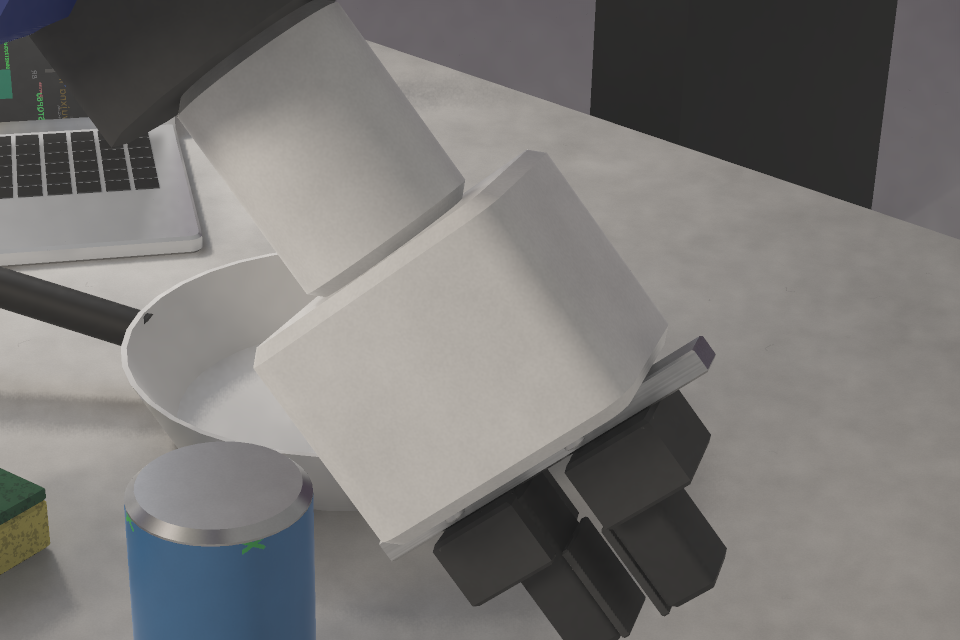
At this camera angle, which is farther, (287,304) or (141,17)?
(287,304)

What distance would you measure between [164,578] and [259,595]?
3.7 centimetres

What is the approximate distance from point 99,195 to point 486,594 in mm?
864

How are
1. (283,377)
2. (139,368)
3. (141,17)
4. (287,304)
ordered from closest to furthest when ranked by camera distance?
(141,17) < (283,377) < (139,368) < (287,304)

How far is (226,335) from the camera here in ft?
3.513

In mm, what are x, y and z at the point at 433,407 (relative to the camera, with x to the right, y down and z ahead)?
(-10, 19, 409)

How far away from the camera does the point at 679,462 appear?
0.413m

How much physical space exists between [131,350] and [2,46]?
423mm

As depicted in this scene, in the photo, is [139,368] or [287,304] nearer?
[139,368]

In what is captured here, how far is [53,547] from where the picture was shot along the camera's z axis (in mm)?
901

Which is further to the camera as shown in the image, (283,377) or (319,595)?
(319,595)

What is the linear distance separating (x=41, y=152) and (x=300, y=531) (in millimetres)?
653

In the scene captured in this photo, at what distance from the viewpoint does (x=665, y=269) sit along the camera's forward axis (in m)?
1.195

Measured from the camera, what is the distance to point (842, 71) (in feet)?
8.367

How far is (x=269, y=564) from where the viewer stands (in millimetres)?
729

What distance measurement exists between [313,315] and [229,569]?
1.079 ft

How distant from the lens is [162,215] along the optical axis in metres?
1.223

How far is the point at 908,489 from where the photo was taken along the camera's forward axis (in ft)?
3.168

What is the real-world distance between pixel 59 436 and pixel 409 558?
215mm

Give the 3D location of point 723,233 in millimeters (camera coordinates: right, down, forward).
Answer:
(160, -57, 1247)

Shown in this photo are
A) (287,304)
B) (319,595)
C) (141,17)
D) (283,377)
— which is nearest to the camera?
(141,17)

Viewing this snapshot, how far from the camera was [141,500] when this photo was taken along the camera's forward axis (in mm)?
735

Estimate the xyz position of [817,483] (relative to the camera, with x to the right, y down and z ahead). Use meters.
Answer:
(0.172, 0.083, 0.969)
